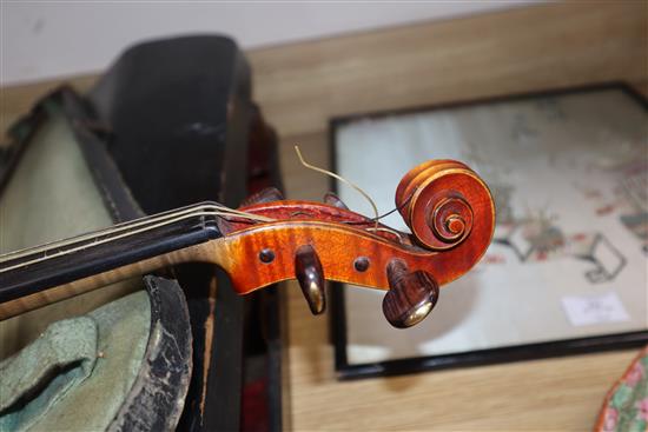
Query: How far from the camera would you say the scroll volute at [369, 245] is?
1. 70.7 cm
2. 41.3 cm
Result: 2. 41.3 cm
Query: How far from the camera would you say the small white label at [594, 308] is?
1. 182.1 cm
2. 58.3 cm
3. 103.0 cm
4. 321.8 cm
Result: 2. 58.3 cm
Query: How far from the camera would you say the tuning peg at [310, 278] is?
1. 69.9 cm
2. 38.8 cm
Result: 2. 38.8 cm
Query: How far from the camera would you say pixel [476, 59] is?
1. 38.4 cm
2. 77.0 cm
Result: 2. 77.0 cm
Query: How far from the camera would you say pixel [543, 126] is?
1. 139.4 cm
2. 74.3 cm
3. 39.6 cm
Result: 2. 74.3 cm
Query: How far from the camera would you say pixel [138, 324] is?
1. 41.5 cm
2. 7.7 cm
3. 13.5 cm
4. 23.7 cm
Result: 1. 41.5 cm
